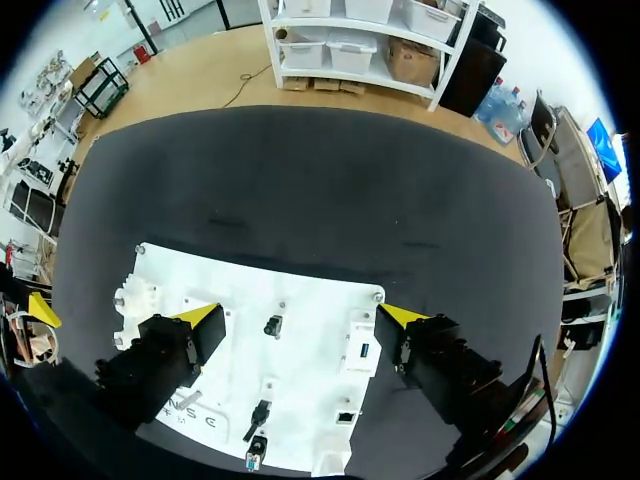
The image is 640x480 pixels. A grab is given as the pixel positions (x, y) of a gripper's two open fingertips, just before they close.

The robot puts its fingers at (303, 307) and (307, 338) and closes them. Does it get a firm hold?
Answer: No

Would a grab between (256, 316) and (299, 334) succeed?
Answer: Yes

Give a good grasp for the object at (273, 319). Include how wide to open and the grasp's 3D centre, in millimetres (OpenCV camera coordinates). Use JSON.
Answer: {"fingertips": [[261, 319], [294, 327]], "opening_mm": 31, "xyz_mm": [-27, 79, 173]}

